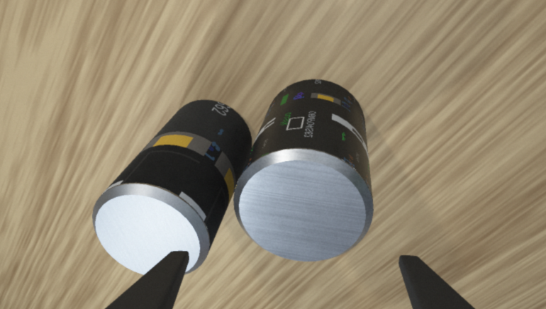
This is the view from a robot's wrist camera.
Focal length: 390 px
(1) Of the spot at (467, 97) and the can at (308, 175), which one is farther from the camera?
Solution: The spot at (467, 97)
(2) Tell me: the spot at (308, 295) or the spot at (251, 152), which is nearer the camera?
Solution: The spot at (251, 152)
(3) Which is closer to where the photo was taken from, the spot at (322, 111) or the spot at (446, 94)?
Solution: The spot at (322, 111)
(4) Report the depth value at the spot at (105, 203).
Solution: 8.1in
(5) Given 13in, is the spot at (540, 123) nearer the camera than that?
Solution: Yep
